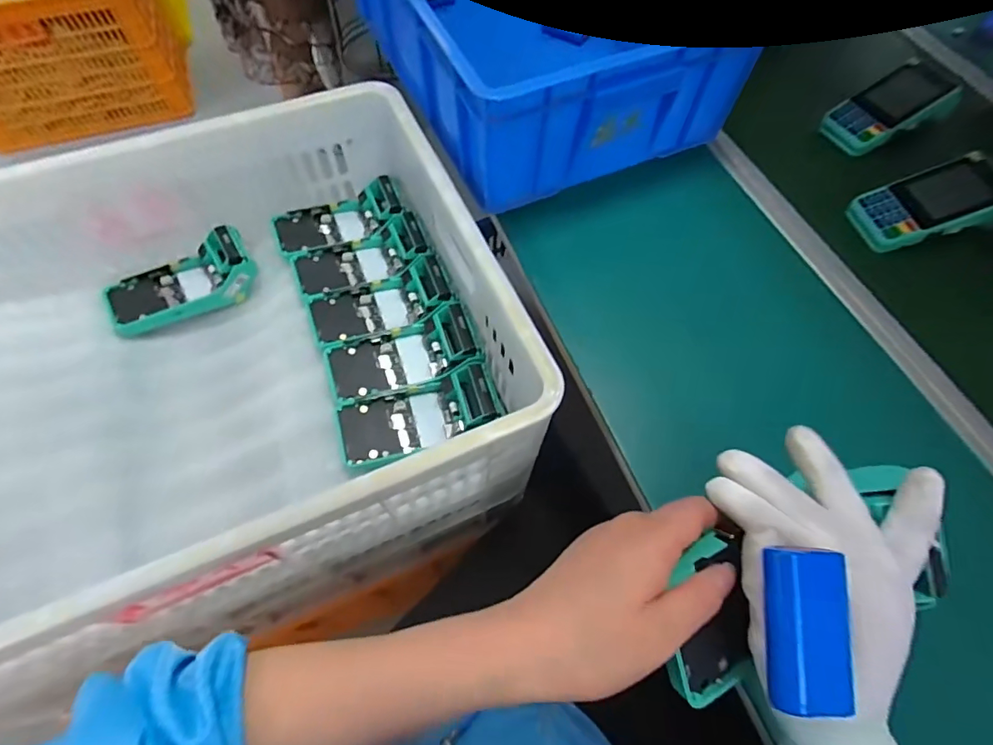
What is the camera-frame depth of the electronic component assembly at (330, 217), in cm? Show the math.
Edge pixels: (278, 243), (399, 197)
Physical span parallel to the image plane ≈ 17.0 cm
Span in pixels = √((399 - 278)² + (243 - 197)²) = 129 px
Focal length ≈ 490 px
Depth = focal length × physical span / span in pixels = 490 × 17.0 / 129 = 64.6 cm
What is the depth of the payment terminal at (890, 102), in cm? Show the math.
Edge pixels: (834, 145), (948, 76)
Physical span parallel to the image plane ≈ 16.7 cm
Span in pixels = √((948 - 834)² + (145 - 76)²) = 133 px
Depth = focal length × physical span / span in pixels = 490 × 16.7 / 133 = 61.5 cm
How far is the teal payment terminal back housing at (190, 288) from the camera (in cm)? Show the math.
Edge pixels: (114, 329), (249, 256)
Physical span parallel to the image plane ≈ 19.0 cm
Span in pixels = √((249 - 114)² + (329 - 256)²) = 153 px
Depth = focal length × physical span / span in pixels = 490 × 19.0 / 153 = 60.8 cm
